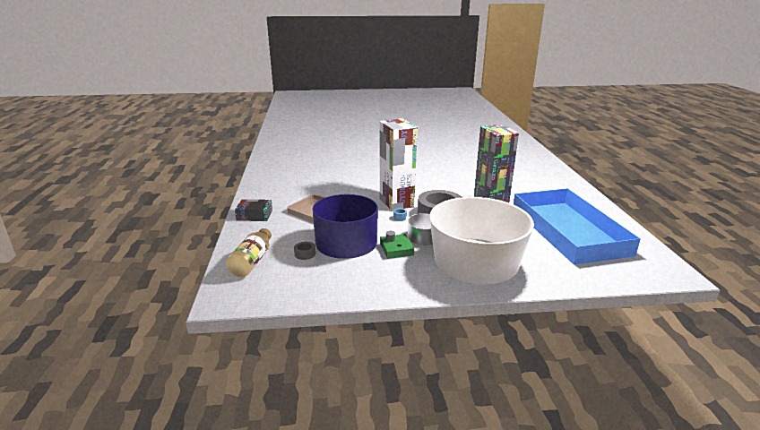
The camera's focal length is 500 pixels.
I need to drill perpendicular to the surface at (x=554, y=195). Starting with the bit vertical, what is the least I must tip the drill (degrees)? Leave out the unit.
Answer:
90
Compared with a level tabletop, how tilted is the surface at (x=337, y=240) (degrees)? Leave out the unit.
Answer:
88
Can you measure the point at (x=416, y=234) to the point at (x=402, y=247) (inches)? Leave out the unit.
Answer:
2.2
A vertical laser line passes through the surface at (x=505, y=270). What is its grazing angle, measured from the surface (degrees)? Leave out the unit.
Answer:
10
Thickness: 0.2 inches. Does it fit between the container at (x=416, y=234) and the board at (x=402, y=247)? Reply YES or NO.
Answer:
YES
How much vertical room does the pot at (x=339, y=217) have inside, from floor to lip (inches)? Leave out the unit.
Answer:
3.4
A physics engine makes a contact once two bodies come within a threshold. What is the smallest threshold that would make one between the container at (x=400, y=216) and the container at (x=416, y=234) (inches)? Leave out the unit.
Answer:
2.2
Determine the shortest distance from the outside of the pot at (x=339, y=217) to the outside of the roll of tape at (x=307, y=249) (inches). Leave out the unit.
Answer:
0.3
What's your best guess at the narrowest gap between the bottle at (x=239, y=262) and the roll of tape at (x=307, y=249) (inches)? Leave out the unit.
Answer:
2.1
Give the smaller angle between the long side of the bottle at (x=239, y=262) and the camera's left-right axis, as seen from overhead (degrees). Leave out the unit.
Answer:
79
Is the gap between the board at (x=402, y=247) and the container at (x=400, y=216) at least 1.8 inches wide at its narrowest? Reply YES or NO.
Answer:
YES
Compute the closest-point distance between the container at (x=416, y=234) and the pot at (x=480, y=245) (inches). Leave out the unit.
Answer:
0.4
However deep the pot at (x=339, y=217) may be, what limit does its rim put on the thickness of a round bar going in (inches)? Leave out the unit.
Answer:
5.6
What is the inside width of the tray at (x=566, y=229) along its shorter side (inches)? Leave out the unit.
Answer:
6.0
